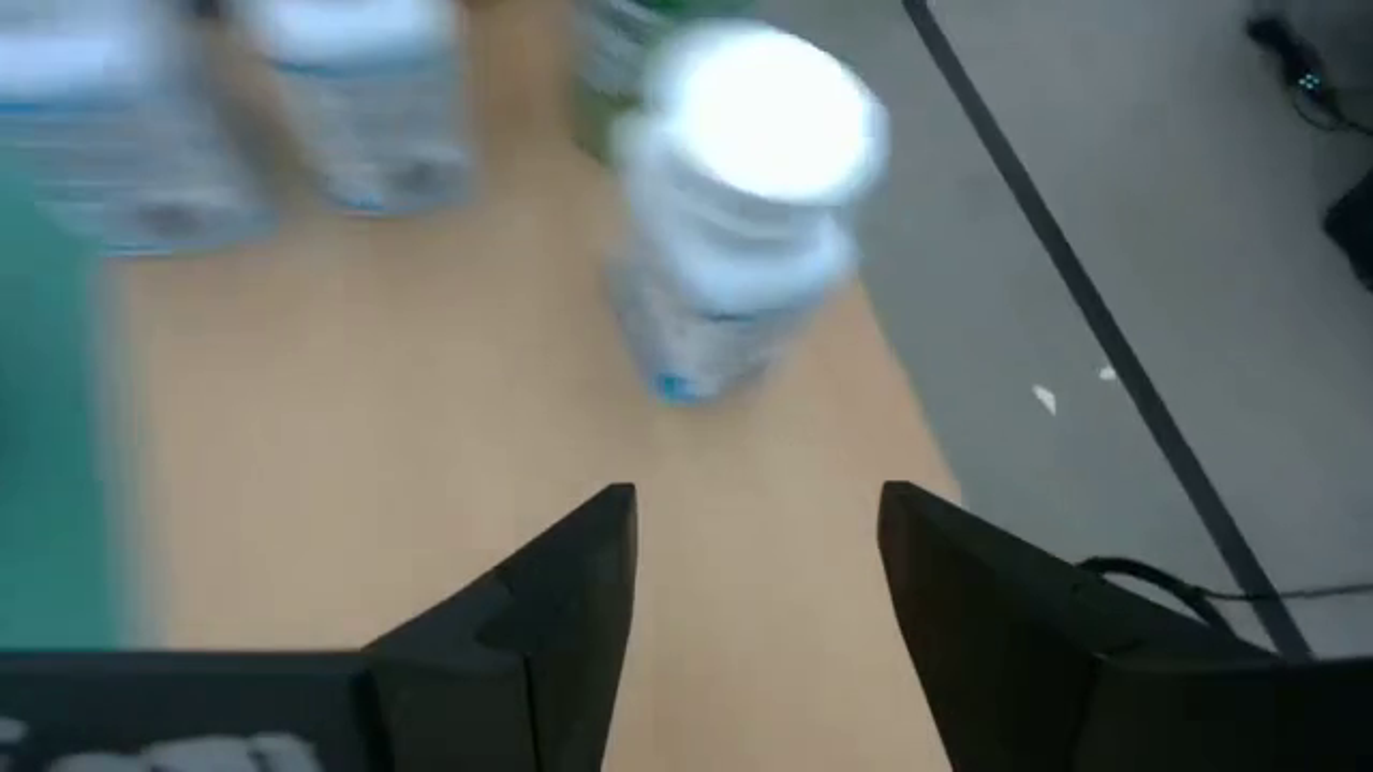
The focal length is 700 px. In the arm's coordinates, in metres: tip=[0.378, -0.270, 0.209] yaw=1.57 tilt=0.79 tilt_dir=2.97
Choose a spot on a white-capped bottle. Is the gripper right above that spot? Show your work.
White-capped bottle: pixel (121, 146)
Spot straight below the gripper: (684, 575)
Error right in the picture ≈ -0.122 m
Error up in the picture ≈ 0.074 m
Picture right, in the arm's axes = (cos(yaw), sin(yaw)) = (cos(1.57), sin(1.57)) = (0.001, 1.000)
Picture up, in the arm's axes = (-sin(yaw), cos(yaw)) = (-1.000, 0.001)
Move = error right × picture right + error up × picture up = -0.122 × (0.001, 1.000) + 0.074 × (-1.000, 0.001) = (-0.074, -0.122) m
Target = tip + move = (0.378, -0.270) + (-0.074, -0.122) = (0.304, -0.392) m
Distance to move = √((-0.074)² + (-0.122)²) = 0.143 m
Lined up (within 0.02 m)? 0.143 ≥ 0.02, so no
